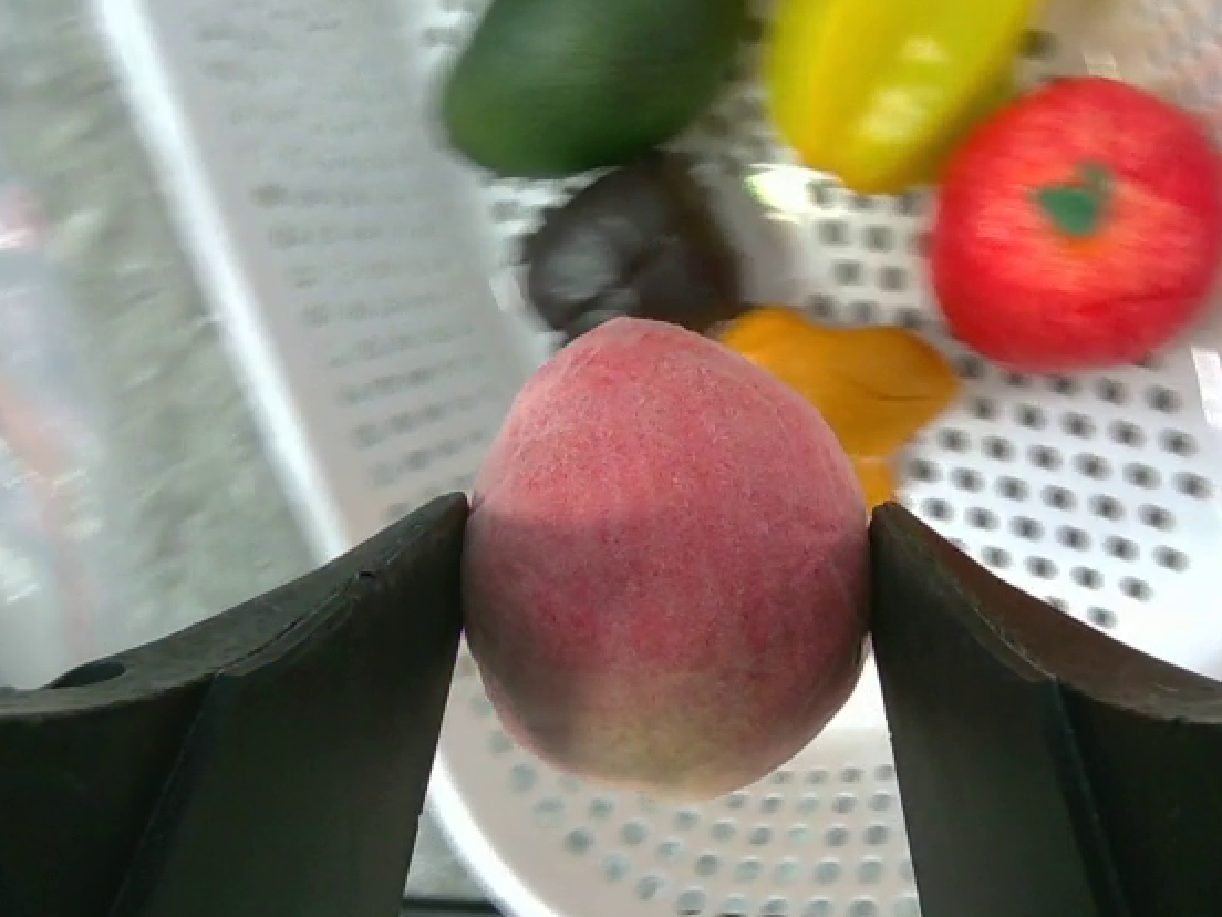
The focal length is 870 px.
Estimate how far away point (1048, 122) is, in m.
0.169
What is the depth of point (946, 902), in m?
0.101
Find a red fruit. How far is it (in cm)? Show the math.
Location: (1081, 242)
Edges: (1081, 78), (1081, 366)
Apparent size = 366 − 78 = 288 px
Real size ≈ 5.8 cm
Depth = focal length × real size / apparent size = 870 × 5.8 / 288 = 17.5 cm
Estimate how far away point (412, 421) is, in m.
0.253
